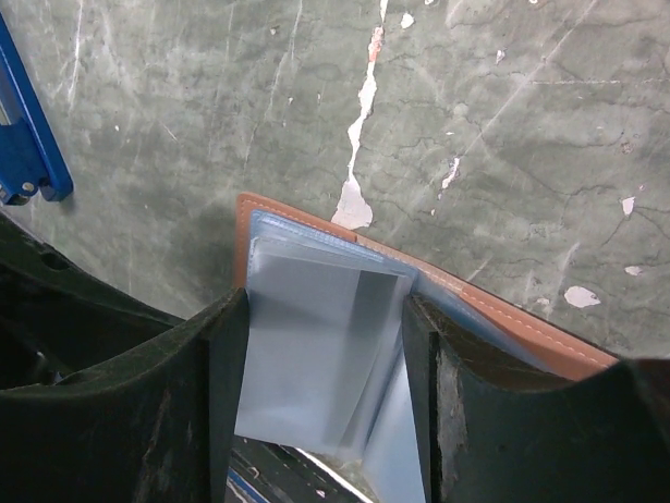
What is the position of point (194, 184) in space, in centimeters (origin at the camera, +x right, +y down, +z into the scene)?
(-6.8, -3.2, 20.8)

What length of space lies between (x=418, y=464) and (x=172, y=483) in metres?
0.105

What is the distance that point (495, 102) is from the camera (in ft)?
0.391

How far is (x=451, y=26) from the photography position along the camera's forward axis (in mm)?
120

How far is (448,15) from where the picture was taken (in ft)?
0.392

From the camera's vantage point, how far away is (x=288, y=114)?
16.3cm

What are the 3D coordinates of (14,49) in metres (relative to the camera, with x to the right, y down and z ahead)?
(-0.202, -0.127, 0.272)

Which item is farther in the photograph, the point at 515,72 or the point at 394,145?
the point at 394,145

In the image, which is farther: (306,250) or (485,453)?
(306,250)

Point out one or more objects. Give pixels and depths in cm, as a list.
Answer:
- pale blue-grey credit card (316, 348): 16.0 cm

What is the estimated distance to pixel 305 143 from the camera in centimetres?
16.2

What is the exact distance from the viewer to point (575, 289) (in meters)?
0.121

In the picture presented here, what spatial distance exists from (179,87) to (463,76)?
0.433ft

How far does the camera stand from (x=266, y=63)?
162mm

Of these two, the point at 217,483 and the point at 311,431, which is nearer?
the point at 217,483

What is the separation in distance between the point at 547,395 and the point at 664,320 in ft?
0.309

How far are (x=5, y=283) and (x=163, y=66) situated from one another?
112 millimetres

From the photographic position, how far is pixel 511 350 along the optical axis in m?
0.137
